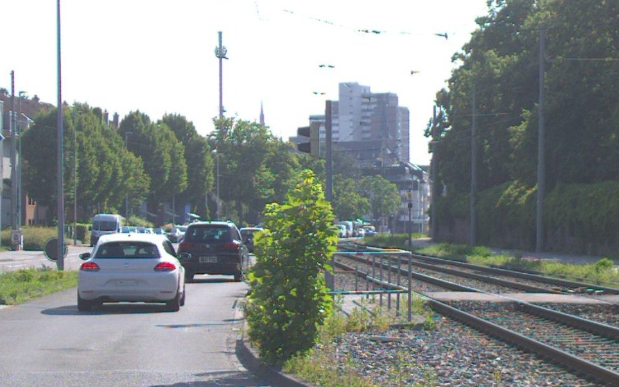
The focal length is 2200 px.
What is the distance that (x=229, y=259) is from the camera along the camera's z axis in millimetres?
59202

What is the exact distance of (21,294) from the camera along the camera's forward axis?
41543mm

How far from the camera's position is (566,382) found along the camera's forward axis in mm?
21752

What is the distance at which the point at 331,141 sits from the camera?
121ft

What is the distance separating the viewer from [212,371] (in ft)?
76.9

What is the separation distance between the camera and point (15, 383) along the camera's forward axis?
69.3ft

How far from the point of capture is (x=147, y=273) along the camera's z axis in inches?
1481

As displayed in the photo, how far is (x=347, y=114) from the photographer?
36.9 metres
